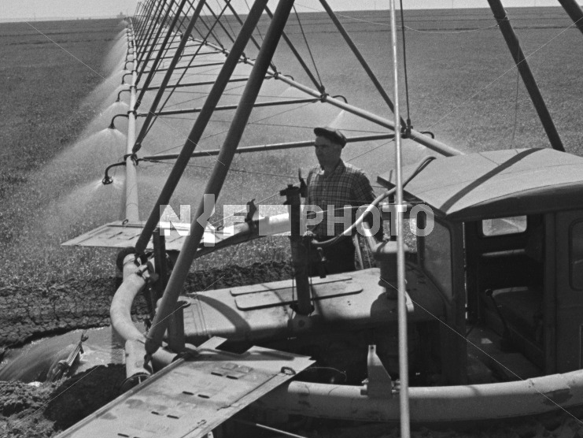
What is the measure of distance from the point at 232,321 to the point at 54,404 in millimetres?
2066

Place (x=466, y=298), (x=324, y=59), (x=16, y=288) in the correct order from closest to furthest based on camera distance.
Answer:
(x=466, y=298) → (x=16, y=288) → (x=324, y=59)

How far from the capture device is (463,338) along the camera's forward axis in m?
5.72

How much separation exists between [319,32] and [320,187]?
6010 cm

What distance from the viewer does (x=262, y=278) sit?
10.4 m

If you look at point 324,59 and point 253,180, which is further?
point 324,59

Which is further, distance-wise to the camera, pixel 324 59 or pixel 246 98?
pixel 324 59

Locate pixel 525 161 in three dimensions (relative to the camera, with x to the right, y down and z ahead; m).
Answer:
(1.71, -0.42, 6.14)

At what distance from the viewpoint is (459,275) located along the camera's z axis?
567 centimetres

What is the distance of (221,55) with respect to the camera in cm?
2895

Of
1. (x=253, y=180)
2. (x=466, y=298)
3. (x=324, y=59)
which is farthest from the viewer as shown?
(x=324, y=59)

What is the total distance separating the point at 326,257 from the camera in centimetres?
745

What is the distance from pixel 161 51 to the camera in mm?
19044

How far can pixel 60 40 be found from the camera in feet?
223

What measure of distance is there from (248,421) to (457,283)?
5.48ft

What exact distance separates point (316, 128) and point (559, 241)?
9.11 feet

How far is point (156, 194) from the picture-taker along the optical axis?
13820 millimetres

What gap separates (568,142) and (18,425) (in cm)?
1533

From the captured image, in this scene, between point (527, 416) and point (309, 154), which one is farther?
point (309, 154)

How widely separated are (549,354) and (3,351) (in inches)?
230

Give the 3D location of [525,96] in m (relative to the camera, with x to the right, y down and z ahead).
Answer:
(8.05, -4.22, 28.99)

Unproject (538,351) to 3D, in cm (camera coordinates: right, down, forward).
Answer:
(169, 91, 575)

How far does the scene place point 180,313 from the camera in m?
5.83
